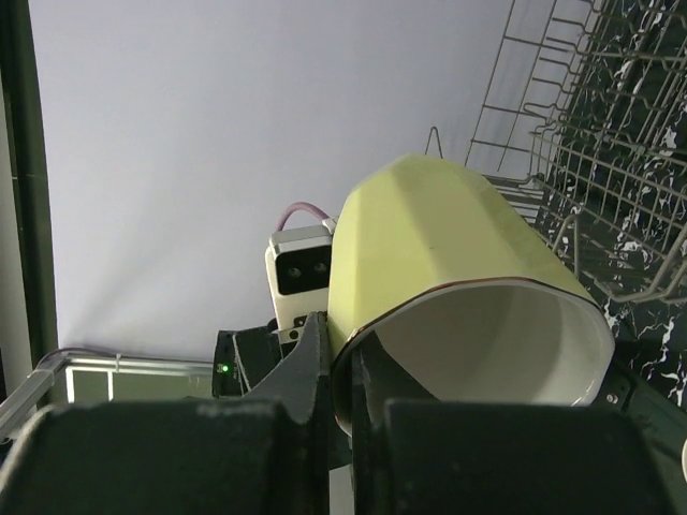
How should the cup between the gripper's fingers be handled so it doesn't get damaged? Hold it firmly but gently by the wall and set it down slowly, since it could chip or crack if squeezed hard or dropped.
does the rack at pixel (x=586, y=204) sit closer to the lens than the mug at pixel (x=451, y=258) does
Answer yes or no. no
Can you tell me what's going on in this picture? A dark two-fingered gripper is holding the rim of a pale yellow cup with a white inside, with a wire rack over a dark marbled surface at the right and a plain pale surface behind.
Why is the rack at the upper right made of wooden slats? It isn't; it's made of metal wire.
